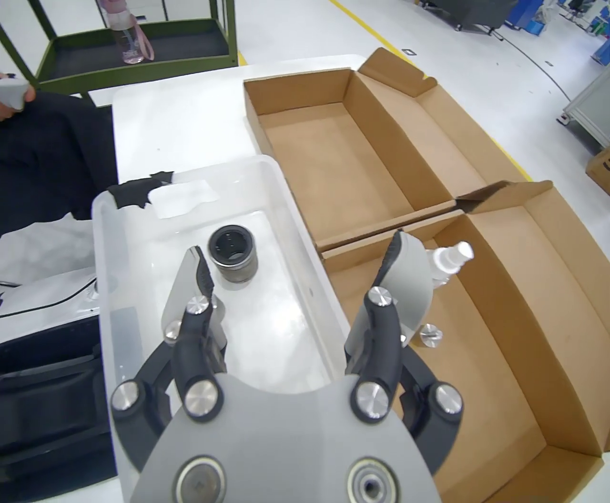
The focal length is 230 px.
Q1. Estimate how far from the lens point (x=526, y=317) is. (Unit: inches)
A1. 9.7 inches

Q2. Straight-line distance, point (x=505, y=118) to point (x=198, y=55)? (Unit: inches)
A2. 80.7 inches

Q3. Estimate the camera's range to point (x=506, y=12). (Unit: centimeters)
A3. 215.4 centimeters

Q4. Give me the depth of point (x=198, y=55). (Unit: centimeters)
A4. 82.1 centimeters

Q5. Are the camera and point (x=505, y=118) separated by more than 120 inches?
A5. No

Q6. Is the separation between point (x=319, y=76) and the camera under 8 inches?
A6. No

